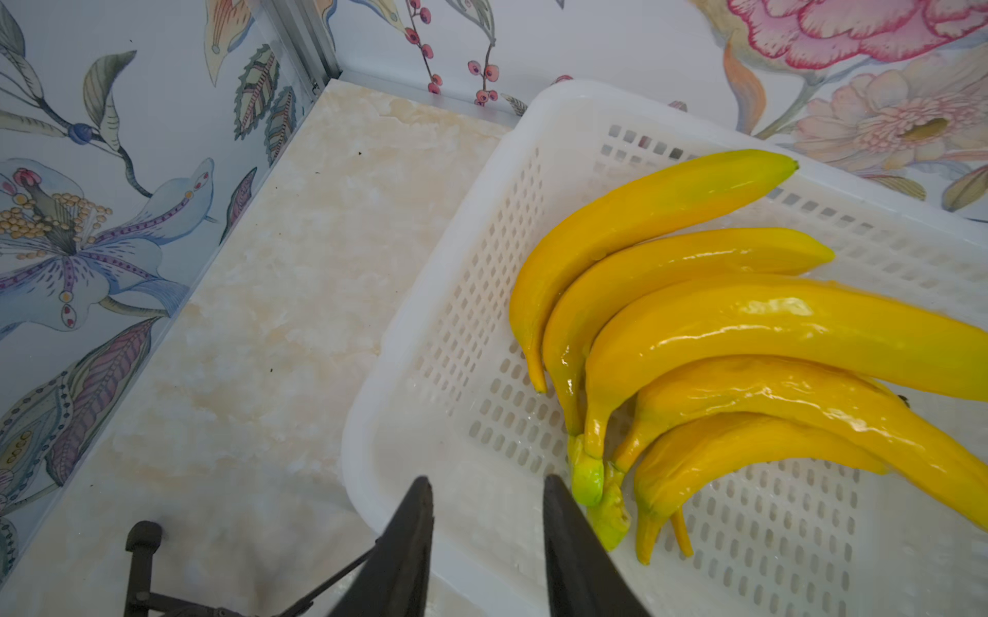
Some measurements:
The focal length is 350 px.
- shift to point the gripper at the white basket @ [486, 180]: 0.1 inches to the left, then 2.2 inches up
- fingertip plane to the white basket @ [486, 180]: 5.6 inches
